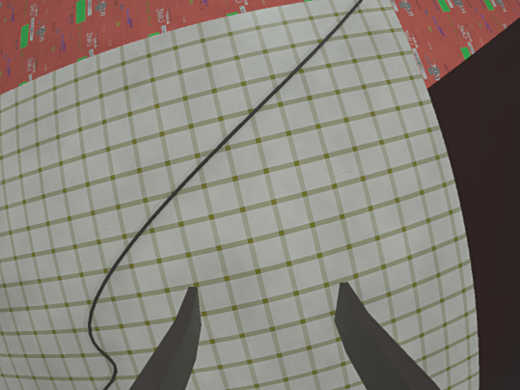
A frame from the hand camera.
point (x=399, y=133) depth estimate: 25.4 cm
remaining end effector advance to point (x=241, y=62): 16.2 cm
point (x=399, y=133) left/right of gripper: right
